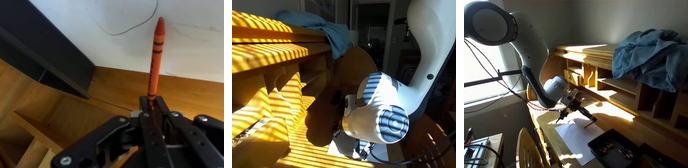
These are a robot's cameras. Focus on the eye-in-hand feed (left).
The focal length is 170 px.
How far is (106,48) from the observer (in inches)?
7.87

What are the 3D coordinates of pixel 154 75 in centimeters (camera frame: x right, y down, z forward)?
(3.5, -0.7, 14.0)

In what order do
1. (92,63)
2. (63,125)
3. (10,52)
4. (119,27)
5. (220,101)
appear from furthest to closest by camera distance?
(63,125) > (10,52) > (92,63) > (220,101) > (119,27)

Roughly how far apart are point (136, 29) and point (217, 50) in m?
0.064

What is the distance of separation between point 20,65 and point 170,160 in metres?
0.330

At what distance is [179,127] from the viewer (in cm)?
10.2

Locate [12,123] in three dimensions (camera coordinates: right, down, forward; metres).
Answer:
(-0.316, 0.126, 0.563)

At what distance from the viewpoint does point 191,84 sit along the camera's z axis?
0.178m

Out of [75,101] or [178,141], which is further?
[75,101]

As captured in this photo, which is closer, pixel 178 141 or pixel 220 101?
pixel 178 141

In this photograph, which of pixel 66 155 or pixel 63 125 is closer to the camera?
pixel 66 155

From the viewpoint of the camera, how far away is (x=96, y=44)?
201mm

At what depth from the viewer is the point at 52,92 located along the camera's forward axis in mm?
652

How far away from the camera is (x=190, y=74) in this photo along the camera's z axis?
0.163 m

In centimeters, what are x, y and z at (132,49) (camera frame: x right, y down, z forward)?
(2.1, -3.5, 17.5)

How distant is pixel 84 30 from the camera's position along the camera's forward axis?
187mm

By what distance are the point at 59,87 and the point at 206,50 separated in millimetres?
249

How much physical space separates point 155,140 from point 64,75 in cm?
15.2

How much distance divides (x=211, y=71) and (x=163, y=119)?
61 millimetres

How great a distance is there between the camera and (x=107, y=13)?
0.473ft

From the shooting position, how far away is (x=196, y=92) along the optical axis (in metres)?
0.186

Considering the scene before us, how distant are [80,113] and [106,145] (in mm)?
500

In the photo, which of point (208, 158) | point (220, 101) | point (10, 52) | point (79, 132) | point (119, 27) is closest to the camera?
point (208, 158)
